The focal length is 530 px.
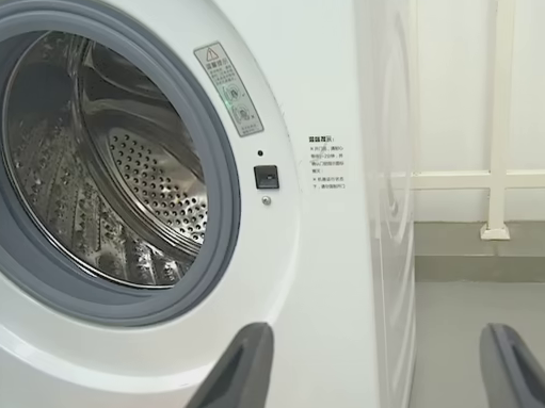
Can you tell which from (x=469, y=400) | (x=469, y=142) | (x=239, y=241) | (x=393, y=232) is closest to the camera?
(x=239, y=241)

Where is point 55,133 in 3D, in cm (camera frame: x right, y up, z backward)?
(-35.4, 11.0, -96.9)

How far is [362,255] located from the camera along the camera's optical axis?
49.4 centimetres

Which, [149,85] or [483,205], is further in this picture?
[483,205]

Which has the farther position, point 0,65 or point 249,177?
point 0,65

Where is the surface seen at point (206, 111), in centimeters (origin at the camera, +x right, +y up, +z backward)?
(-5.9, 8.4, -52.5)

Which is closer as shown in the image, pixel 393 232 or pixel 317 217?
pixel 317 217

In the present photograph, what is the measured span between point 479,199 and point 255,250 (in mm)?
1071

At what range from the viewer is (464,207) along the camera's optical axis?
1456 mm

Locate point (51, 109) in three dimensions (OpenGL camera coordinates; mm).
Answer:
(-350, 146, -948)

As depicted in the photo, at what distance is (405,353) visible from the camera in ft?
2.561

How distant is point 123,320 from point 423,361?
2.010 feet

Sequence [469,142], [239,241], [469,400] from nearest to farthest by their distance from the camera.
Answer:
1. [239,241]
2. [469,400]
3. [469,142]

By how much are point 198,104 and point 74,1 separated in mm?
141

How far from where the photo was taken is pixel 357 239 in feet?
1.611

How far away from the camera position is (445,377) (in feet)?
3.030

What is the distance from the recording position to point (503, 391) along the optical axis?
0.087m

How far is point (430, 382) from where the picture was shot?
36.12 inches

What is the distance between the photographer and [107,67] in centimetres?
94.8

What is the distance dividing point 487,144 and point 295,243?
40.98 inches

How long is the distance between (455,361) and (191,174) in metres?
0.611

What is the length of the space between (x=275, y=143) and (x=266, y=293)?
0.158 metres

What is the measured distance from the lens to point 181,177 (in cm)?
99.2
